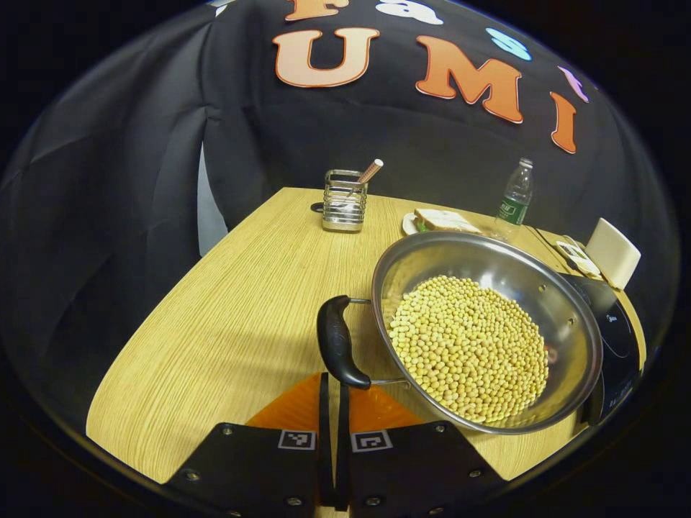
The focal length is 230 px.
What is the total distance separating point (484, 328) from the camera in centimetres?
22.7

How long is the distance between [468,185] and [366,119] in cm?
38.6

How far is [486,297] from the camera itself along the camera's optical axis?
27.5 cm

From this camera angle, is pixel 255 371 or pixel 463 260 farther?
pixel 463 260

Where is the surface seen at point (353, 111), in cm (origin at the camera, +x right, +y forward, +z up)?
(3.1, 53.9, 48.7)

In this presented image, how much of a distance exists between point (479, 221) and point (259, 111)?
0.769 metres

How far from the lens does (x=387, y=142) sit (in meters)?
0.590

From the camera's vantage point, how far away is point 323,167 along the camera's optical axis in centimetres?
67.3

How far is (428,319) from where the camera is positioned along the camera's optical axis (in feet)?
0.776

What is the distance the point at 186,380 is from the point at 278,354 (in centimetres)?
9.1

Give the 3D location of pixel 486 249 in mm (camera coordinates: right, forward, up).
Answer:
(211, 296, 17)

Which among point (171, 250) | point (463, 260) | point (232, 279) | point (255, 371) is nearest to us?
point (255, 371)

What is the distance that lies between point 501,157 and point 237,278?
31.47 inches

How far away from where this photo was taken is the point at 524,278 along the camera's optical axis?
26.8 cm

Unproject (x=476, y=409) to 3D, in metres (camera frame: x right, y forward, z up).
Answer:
(0.121, 0.137, -0.150)

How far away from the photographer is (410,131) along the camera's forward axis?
21.84 inches

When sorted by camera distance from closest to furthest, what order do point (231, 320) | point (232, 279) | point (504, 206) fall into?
point (231, 320) < point (232, 279) < point (504, 206)

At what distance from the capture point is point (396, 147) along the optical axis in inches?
23.43

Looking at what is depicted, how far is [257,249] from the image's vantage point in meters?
0.315

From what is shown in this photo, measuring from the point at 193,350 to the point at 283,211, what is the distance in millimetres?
344

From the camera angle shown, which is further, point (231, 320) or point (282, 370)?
point (231, 320)

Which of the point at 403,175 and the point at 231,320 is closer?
the point at 231,320

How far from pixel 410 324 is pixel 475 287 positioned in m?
0.137
